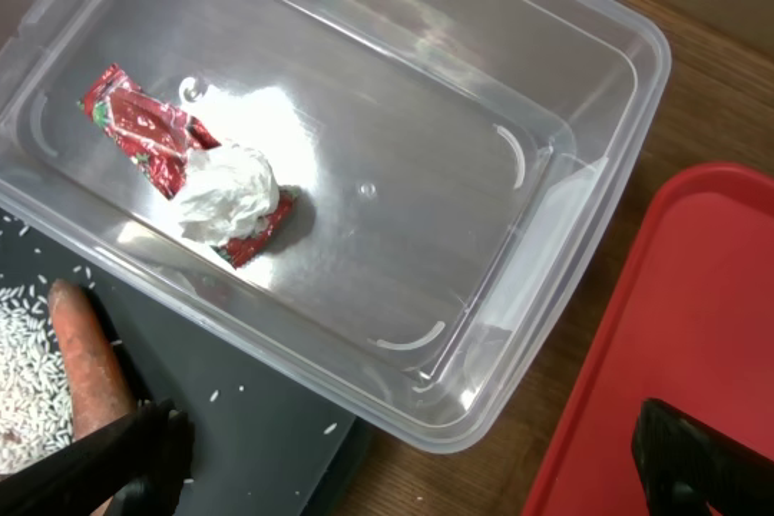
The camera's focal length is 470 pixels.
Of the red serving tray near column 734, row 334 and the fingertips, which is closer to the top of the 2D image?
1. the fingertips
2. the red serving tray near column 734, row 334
2. the red serving tray near column 734, row 334
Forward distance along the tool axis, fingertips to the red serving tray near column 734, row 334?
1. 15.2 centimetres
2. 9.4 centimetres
1. 15.2 centimetres
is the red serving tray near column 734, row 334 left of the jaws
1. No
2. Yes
1. No
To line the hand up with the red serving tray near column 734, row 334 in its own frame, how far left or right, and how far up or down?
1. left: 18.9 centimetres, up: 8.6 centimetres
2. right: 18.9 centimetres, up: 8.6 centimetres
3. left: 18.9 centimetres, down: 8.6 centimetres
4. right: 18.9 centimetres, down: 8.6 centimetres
4. right: 18.9 centimetres, down: 8.6 centimetres
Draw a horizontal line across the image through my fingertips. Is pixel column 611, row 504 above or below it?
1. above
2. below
2. below
